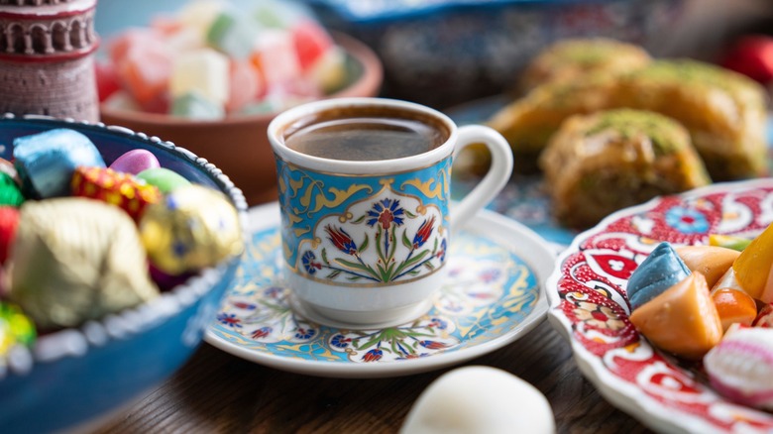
Question: 0.62 m — is the blue candy at (x=53, y=161) closer than that to the camera?
Answer: yes

Question: What is the distance between the camera and the decorated saucer at (x=403, y=349)?
Answer: 0.421 m

Question: How far does the floral patterned cup at (x=375, y=219) lie from the point of view of this shot?
Answer: 0.415 m

Question: Who is nearer to the camera, the gold foil candy at (x=77, y=263) or the terracotta bowl at (x=246, y=131)?
Answer: the gold foil candy

Question: What distance is the orange candy at (x=681, y=319) from the camera at?
Answer: 0.375 m

Question: Work out how far the decorated saucer at (x=403, y=349) is from the blue candy at (x=53, y=161).
Answer: 0.131 m

Question: The spot at (x=633, y=78): how much farther than the spot at (x=401, y=192)?
Answer: 0.185 m

Question: Give the 3D distance separating the terracotta bowl at (x=246, y=131) and the floral patterned cup at (x=375, y=219).
Answer: 0.123 m

